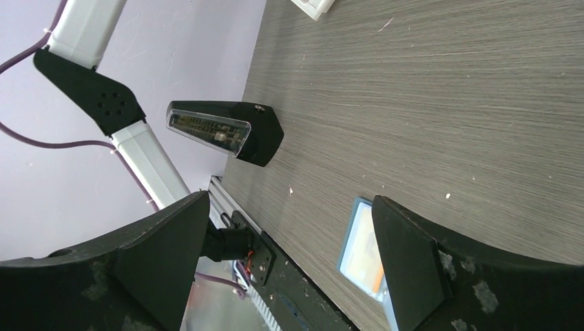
Which is closer: the surface at <457, 154>, the surface at <54, 283>?
=> Of the surface at <457, 154> and the surface at <54, 283>, the lower depth value goes to the surface at <54, 283>.
The surface at <441, 223> or the surface at <249, 47>: which one is nearer the camera?
=> Comparing the surface at <441, 223> with the surface at <249, 47>, the nearer to the camera is the surface at <441, 223>.
What is the direct line distance between the surface at <545, 57> and the surface at <249, 47>?
=> Between the surface at <545, 57> and the surface at <249, 47>, the distance is 68.1 cm.
Quick one: depth of the surface at <69, 143>?
=> The camera depth at the surface at <69, 143> is 65.4 cm.
Compare the surface at <545, 57> with the surface at <113, 112>: which one is closer to the camera?
=> Checking the surface at <545, 57> against the surface at <113, 112>, the one with less depth is the surface at <545, 57>.
